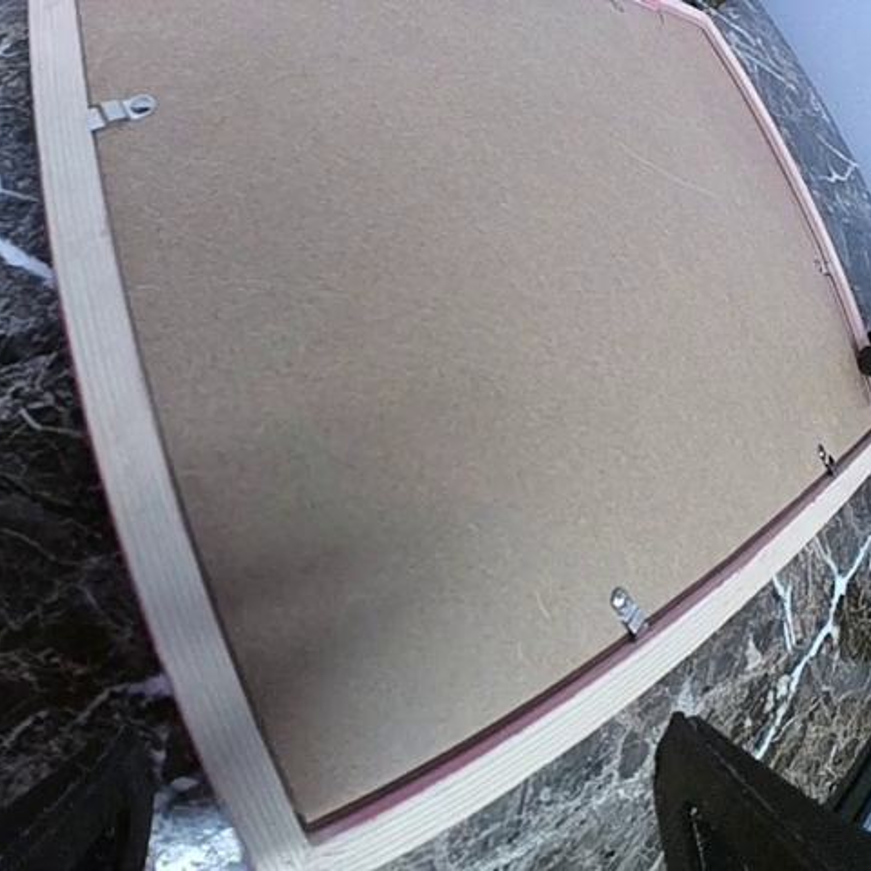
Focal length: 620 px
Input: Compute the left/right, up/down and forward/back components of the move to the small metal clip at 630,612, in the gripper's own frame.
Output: right 0.074m, down 0.039m, forward 0.083m
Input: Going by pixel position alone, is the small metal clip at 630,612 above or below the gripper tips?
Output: above
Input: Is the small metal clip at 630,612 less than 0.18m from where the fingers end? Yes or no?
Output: yes
